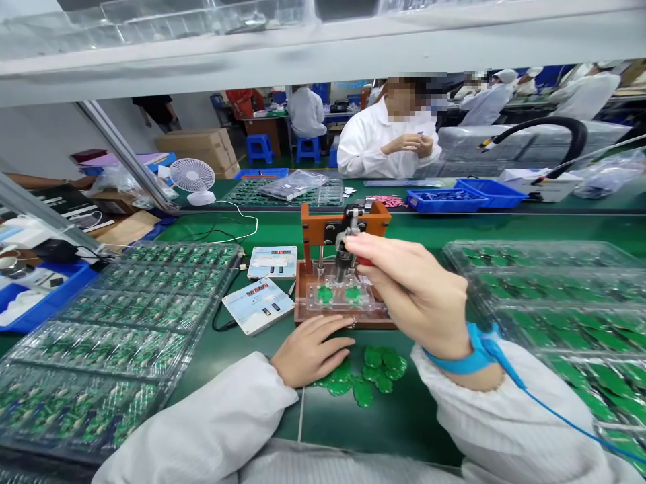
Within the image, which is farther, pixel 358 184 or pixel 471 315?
pixel 358 184

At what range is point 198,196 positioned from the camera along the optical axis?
0.803 meters

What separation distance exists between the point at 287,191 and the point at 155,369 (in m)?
0.776

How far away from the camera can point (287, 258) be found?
0.525 m

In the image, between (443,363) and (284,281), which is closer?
(443,363)

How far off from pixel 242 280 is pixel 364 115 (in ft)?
3.302

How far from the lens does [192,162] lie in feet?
2.320

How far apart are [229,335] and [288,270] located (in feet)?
0.703

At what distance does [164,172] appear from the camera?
90.8 centimetres

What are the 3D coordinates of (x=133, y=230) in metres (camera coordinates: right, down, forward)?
(-0.715, -0.058, 0.708)

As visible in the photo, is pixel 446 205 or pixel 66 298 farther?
pixel 446 205

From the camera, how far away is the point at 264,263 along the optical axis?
513 millimetres

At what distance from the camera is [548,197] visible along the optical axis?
2.811 ft

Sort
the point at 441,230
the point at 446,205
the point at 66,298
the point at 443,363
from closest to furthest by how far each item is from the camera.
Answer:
the point at 443,363
the point at 66,298
the point at 446,205
the point at 441,230

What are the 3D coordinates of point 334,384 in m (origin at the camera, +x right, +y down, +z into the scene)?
(0.017, 0.298, 0.334)

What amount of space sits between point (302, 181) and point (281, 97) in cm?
350.9

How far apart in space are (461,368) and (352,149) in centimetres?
104.2

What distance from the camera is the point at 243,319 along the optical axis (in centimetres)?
39.4

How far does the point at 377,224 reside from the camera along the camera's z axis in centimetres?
30.9

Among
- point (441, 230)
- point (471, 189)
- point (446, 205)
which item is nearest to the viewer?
point (446, 205)

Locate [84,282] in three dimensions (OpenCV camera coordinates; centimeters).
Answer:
(-59.6, 13.6, 45.3)

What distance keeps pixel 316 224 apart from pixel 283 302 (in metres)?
0.246

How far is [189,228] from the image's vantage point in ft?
2.997
